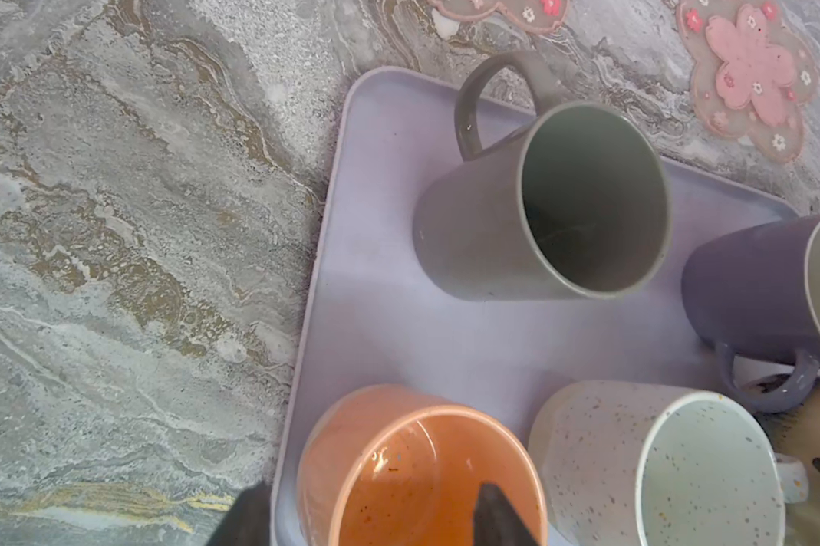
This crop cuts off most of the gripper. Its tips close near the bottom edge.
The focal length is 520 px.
Is the peach-orange cup near x=390, y=531 right of the gripper or left of it? Use a full sentence. To line up with the peach-orange cup near x=390, y=531, the gripper must shift right.
In the gripper's own coordinates, how far up or down is the peach-orange cup near x=390, y=531 from its approach axis? Use a full sentence. The TCP, moving up or down in the tool frame to center on the peach-orange cup near x=390, y=531, needs to go 16.9 cm down.
If the gripper moves 19 cm in the direction it points, is it still short of the peach-orange cup near x=390, y=531, or not? No
